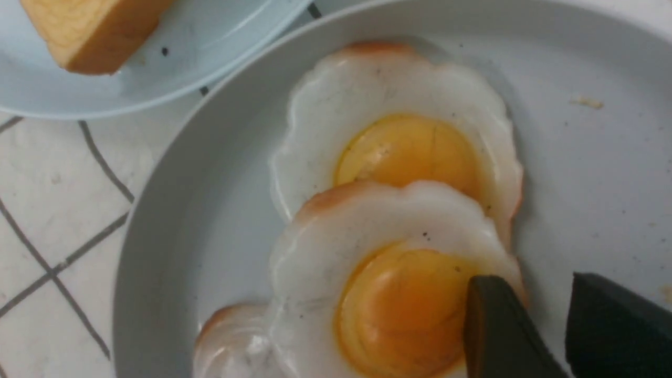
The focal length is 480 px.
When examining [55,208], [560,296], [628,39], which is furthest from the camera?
[55,208]

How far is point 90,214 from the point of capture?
15.4 centimetres

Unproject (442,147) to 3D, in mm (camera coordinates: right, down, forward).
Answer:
(25, -13, 125)

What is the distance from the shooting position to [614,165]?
0.127 m

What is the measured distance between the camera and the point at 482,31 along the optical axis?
123 mm

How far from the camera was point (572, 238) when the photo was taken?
0.430ft

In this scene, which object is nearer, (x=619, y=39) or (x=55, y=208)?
(x=619, y=39)

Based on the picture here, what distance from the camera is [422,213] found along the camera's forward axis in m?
0.120

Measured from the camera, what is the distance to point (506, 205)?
127mm

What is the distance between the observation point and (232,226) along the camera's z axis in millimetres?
144

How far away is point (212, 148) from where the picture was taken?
13.4 centimetres

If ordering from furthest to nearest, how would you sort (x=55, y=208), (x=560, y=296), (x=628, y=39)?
1. (x=55, y=208)
2. (x=560, y=296)
3. (x=628, y=39)

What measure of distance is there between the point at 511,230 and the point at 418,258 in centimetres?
2.9

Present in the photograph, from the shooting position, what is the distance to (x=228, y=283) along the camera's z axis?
0.481ft

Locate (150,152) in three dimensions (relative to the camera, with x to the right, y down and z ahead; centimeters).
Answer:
(-6.1, -1.4, 14.9)

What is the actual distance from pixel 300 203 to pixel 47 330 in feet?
0.331

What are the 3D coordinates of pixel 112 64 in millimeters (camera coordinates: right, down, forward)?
(-68, -39, 139)

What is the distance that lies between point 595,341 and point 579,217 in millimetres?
42

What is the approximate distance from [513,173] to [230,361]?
0.098 m

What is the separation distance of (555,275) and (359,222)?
2.28 inches

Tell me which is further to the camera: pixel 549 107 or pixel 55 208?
pixel 55 208

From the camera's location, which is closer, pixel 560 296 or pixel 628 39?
pixel 628 39

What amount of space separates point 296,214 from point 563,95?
0.078 meters
